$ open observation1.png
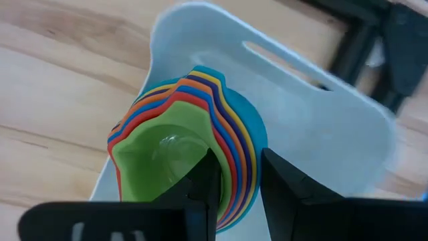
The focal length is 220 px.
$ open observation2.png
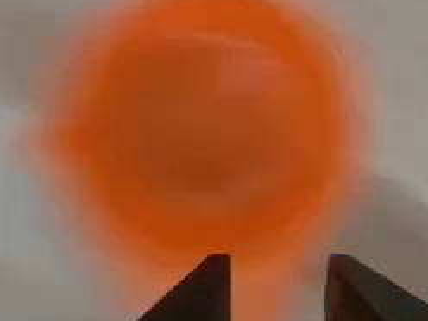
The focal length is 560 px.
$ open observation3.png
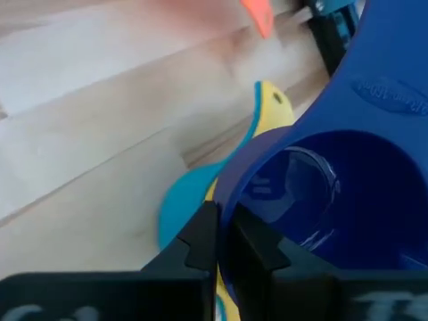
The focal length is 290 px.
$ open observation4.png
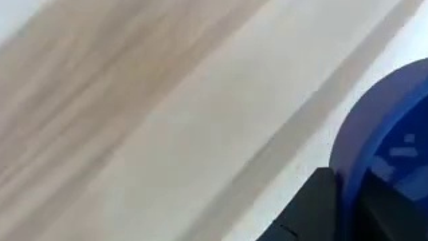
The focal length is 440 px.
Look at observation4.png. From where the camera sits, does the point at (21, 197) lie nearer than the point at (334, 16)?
yes
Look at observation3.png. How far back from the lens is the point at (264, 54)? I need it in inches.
10.6in.
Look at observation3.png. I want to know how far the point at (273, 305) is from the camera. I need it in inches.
The depth is 2.3in.
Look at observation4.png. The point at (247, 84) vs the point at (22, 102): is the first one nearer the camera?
no
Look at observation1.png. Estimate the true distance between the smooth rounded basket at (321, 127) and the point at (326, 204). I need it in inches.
Around 7.1in.
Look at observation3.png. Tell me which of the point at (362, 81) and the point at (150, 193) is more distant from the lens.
It would be the point at (150, 193).
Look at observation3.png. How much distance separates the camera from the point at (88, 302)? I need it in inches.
1.4in from the camera.
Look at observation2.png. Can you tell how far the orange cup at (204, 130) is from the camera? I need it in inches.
Estimated at 6.8in.
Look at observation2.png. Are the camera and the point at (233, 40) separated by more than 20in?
no
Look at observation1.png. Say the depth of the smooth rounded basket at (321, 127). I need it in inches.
Depth: 8.4in.
